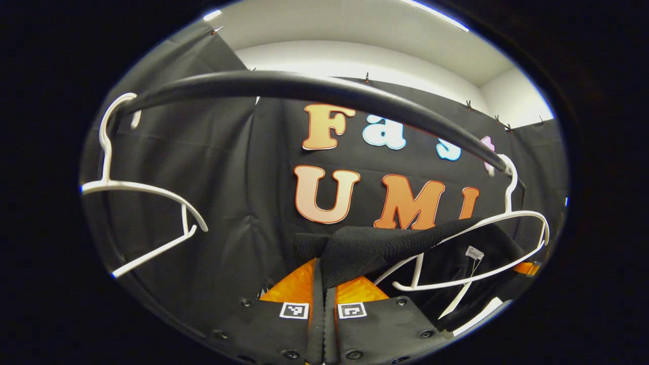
measured depth of the spot at pixel column 433, row 181 ... 69 cm
viewer distance to the spot at pixel column 410, row 147 ... 72 cm
depth of the spot at pixel column 400, row 152 ... 72 cm
camera depth of the spot at pixel column 320, row 138 ... 77 cm
viewer distance to the spot at pixel column 276, row 139 ... 80 cm
